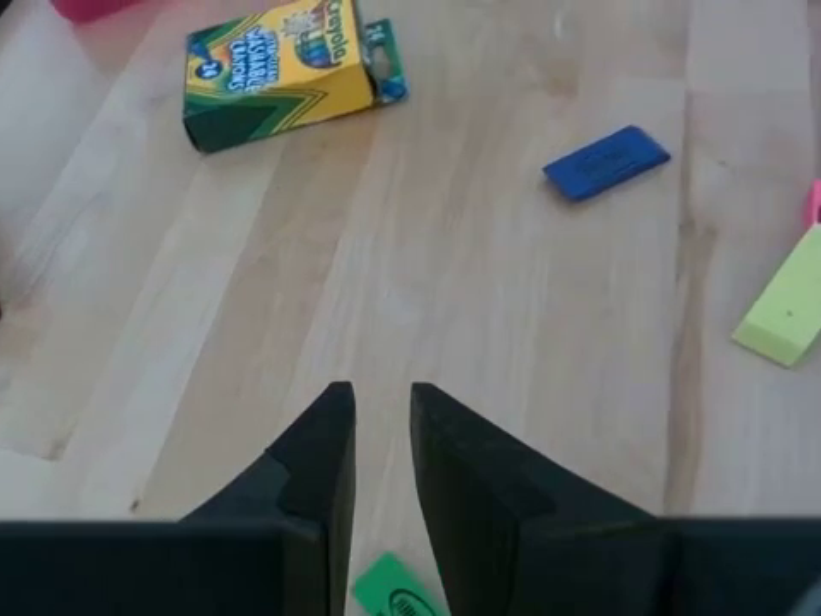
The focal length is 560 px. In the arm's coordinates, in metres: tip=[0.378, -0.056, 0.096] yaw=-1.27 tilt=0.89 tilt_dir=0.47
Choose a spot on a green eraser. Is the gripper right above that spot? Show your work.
Green eraser: pixel (399, 589)
Where the gripper would land: (421, 505)
Gap right in the image ~ -0.008 m
Gap up in the image ~ -0.027 m
Image right, in the arm's axes = (cos(yaw), sin(yaw)) = (cos(-1.27), sin(-1.27)) = (0.296, -0.955)
Image up, in the arm's axes = (-sin(yaw), cos(yaw)) = (0.955, 0.296)
Move = gap right * image right + gap up * image up = -0.008 * (0.296, -0.955) + (-0.027) * (0.955, 0.296) = (-0.028, 0.000) m
Goal = tip + move = (0.378, -0.056) + (-0.028, 0.000) = (0.350, -0.056) m
Distance to move = sqrt((-0.028)**2 + 0.000**2) = 0.028 m
Lined up (within 0.02 m)? 0.028 >= 0.02, so no
